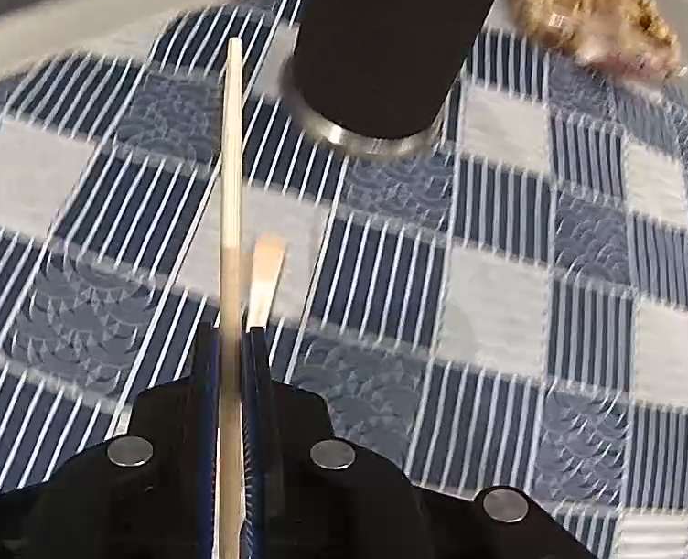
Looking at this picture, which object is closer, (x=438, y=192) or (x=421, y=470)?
(x=421, y=470)

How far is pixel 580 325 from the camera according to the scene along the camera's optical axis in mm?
348

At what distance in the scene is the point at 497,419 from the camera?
1.017 feet

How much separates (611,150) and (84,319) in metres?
0.41

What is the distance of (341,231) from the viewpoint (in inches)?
13.16

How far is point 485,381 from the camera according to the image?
0.32 meters

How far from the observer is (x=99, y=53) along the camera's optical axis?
34.8 centimetres

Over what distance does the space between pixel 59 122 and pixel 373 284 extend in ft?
0.73

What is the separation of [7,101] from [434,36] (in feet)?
0.90

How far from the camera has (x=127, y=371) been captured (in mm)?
271

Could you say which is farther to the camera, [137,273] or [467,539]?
[137,273]

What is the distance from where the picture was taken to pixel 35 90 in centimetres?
32.3

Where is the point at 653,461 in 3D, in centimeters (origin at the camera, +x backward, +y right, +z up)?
(-32.2, 21.1, -12.4)

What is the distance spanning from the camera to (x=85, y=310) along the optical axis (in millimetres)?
276

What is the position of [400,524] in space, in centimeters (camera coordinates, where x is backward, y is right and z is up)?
(-6.8, 0.8, -3.2)

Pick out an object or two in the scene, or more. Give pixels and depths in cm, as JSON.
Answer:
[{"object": "wooden chopstick", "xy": [229, 195], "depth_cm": 13.3}, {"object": "black utensil holder", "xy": [396, 30], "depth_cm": 26.9}]

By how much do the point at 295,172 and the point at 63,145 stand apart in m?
0.15

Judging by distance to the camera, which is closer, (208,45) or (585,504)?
(585,504)
